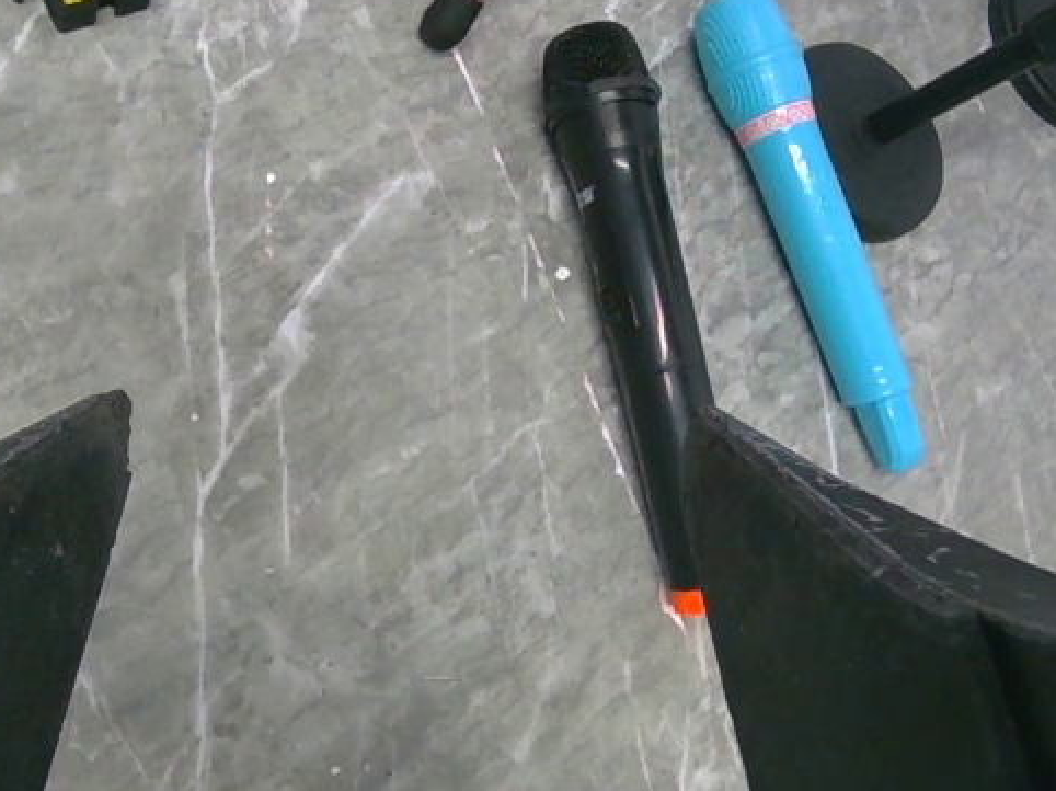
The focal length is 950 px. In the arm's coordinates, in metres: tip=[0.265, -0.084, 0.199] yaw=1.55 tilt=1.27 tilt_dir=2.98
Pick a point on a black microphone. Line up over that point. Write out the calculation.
Black microphone: at (634, 281)
Where the gripper would land: (197, 540)
Error right in the image ~ 0.156 m
Error up in the image ~ 0.105 m
Image right, in the arm's axes = (cos(yaw), sin(yaw)) = (cos(1.55), sin(1.55)) = (0.021, 1.000)
Image up, in the arm's axes = (-sin(yaw), cos(yaw)) = (-1.000, 0.021)
Move = error right * image right + error up * image up = 0.156 * (0.021, 1.000) + 0.105 * (-1.000, 0.021) = (-0.102, 0.158) m
Goal = tip + move = (0.265, -0.084) + (-0.102, 0.158) = (0.163, 0.074) m
Distance to move = sqrt((-0.102)**2 + 0.158**2) = 0.188 m
Lined up to begin with (within 0.02 m)? 0.188 >= 0.02, so no
